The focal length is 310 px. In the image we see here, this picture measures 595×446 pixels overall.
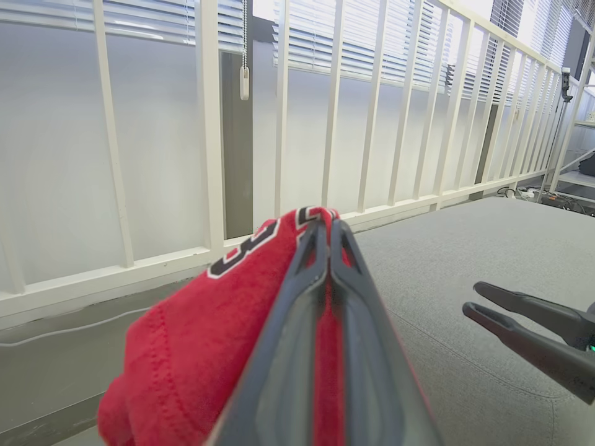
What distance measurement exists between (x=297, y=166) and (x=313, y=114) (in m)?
0.205

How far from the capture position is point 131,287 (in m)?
0.912

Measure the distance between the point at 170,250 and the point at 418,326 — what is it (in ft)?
2.615

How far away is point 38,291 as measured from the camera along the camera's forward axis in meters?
0.597

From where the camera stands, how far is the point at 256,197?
3.532 feet

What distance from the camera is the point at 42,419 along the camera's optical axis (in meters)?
0.546

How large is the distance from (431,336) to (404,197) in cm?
111.2

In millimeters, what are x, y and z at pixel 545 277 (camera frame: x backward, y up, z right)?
(-546, -105, 476)

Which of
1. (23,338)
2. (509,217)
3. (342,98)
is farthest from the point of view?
(342,98)

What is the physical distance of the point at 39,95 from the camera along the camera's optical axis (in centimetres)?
68.6

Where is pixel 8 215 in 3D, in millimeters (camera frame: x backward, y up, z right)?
(-721, 17, -677)

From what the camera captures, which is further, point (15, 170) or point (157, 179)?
point (157, 179)

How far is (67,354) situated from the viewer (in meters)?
0.685

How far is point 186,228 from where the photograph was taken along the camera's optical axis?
3.292 ft

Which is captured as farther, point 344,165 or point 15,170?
point 344,165

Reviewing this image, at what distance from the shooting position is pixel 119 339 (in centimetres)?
74.2

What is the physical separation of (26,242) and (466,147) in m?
1.973
